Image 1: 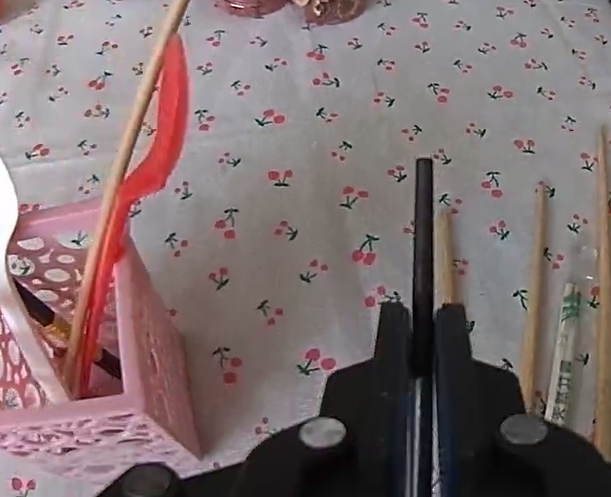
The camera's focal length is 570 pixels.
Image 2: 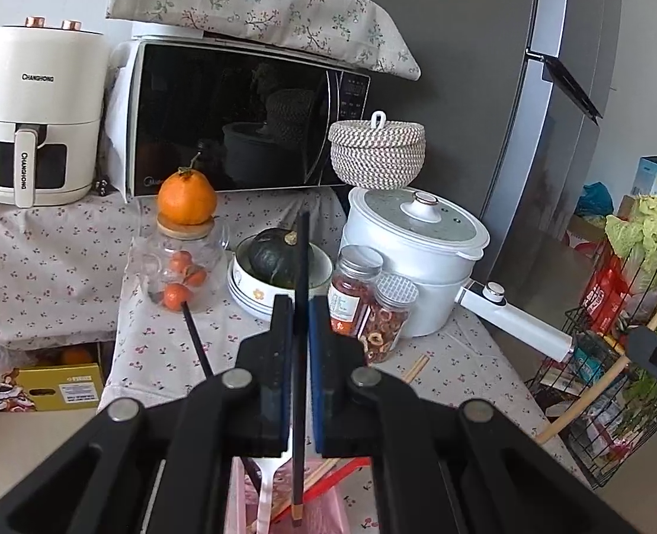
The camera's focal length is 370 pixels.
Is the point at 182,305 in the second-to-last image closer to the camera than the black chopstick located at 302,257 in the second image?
no
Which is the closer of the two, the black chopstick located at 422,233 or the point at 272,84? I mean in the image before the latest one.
the black chopstick located at 422,233
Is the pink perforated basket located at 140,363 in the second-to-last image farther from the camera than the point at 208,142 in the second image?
no
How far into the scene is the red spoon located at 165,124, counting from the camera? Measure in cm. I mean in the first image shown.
14.2 cm
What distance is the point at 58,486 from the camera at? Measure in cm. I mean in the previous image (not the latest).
22.8 cm
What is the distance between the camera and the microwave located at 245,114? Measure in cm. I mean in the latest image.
54.8 cm
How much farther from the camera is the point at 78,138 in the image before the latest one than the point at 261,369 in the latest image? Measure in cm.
24.3 cm
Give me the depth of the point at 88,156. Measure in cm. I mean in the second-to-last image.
32.3 cm
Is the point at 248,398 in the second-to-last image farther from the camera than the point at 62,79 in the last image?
no
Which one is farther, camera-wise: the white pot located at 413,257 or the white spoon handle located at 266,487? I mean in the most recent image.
the white pot
